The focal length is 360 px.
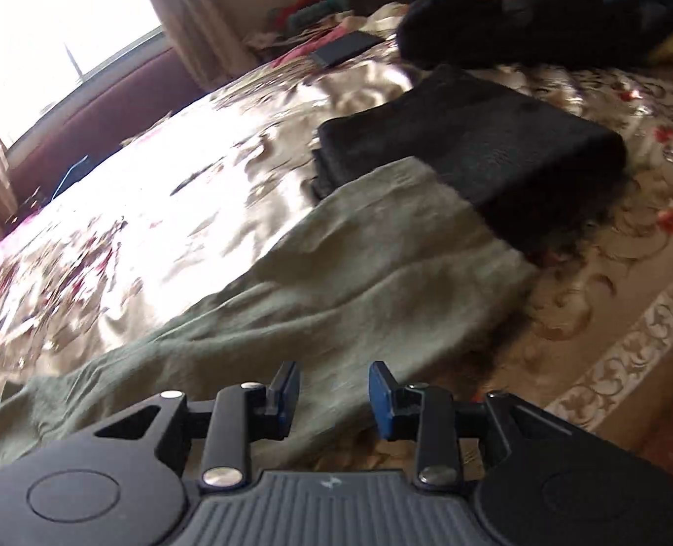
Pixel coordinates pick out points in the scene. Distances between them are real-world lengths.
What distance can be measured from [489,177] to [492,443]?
0.614 ft

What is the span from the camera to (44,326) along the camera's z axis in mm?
398

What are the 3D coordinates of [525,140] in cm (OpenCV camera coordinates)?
(13.6, -9.6, 22.7)

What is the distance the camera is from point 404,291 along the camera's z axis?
195 millimetres

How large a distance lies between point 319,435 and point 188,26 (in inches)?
89.22

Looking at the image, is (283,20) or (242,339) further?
(283,20)

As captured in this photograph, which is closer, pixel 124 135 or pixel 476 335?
pixel 476 335

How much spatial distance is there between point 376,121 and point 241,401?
0.939ft

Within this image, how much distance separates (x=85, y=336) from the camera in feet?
1.063

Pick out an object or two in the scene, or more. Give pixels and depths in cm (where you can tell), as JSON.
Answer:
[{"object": "phone", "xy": [345, 48], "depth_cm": 80.3}, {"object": "window", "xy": [49, 35]}, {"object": "folded black garment", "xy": [474, 148], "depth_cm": 25.3}, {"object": "pants", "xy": [335, 287], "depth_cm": 21.8}]

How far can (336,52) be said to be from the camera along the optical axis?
80.4cm

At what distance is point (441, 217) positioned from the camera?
0.202m

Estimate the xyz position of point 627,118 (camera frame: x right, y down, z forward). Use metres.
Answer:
(0.274, -0.147, 0.241)

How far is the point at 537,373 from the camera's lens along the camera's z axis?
16.0 cm

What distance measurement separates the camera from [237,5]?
1.687m

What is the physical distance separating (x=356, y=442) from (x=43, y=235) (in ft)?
3.399

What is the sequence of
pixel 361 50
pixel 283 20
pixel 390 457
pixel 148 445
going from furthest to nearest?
1. pixel 283 20
2. pixel 361 50
3. pixel 390 457
4. pixel 148 445

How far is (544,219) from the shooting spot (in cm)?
22.1
